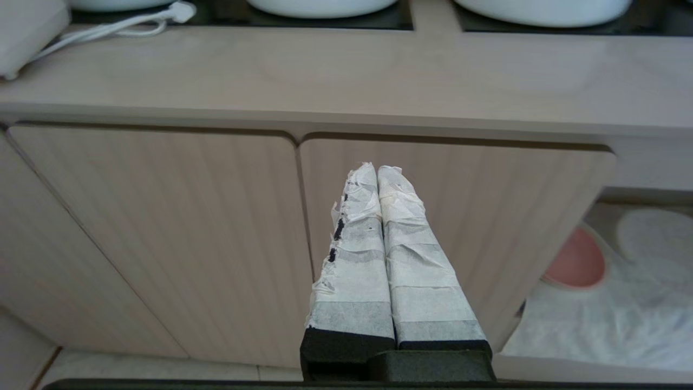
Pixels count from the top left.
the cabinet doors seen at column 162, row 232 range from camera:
0.61 m
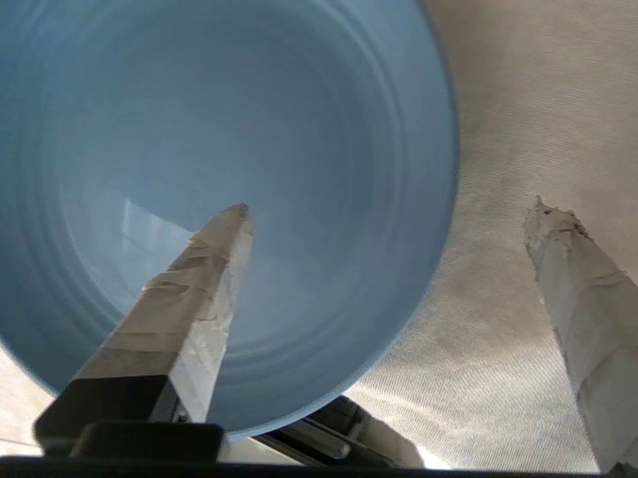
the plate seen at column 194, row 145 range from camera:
0.18 m
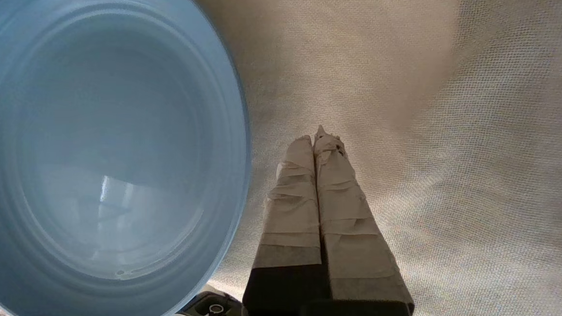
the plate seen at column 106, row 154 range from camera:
0.18 m
